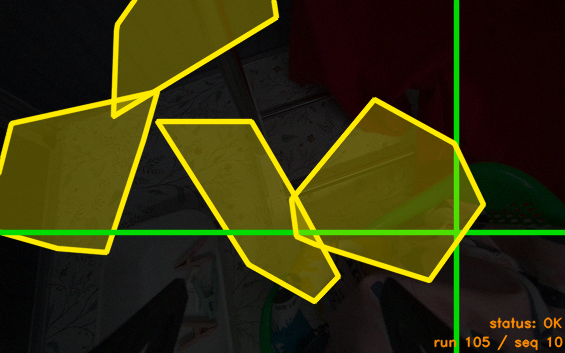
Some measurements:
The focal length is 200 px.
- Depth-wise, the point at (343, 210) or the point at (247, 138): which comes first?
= point at (343, 210)
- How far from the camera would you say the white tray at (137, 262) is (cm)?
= 31.6
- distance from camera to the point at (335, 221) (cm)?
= 32.8
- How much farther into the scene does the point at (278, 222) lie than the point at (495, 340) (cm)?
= 16.3
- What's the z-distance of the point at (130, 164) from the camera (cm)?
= 39.8
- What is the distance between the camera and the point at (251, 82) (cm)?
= 45.5
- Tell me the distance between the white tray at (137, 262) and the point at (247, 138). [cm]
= 27.1
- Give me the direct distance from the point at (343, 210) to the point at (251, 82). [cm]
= 33.4
